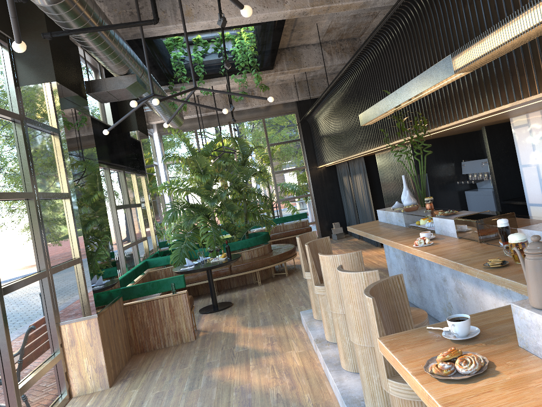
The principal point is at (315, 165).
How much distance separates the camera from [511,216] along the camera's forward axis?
352cm

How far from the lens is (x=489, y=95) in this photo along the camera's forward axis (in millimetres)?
4156

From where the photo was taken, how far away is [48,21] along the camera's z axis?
511 cm

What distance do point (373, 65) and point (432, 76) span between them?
3.35m

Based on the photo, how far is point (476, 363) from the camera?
58.7 inches

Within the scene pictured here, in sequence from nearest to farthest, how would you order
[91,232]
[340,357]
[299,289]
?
[340,357] → [91,232] → [299,289]

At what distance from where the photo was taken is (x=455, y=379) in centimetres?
145

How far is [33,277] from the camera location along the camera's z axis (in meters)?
4.50

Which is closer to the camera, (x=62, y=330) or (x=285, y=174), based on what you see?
(x=62, y=330)

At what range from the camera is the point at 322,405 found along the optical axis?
3.68m

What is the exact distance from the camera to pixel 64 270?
193 inches

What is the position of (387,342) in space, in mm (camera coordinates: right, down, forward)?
(291, 711, 1897)

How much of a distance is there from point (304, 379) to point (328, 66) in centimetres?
680

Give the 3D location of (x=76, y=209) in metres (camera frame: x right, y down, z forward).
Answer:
(-2.52, 0.46, 4.95)

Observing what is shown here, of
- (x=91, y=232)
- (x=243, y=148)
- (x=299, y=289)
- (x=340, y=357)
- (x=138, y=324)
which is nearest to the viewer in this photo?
(x=340, y=357)

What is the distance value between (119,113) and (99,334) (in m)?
5.05

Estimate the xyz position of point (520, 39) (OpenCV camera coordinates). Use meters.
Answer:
(1.16, -0.72, 2.67)

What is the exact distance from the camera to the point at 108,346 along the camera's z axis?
200 inches

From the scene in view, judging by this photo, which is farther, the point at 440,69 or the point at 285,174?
the point at 285,174

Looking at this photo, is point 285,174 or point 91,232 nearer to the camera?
point 91,232

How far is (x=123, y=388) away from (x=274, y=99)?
897 cm

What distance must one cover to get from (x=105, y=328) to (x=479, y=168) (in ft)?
17.6

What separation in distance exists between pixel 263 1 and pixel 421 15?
2.13m
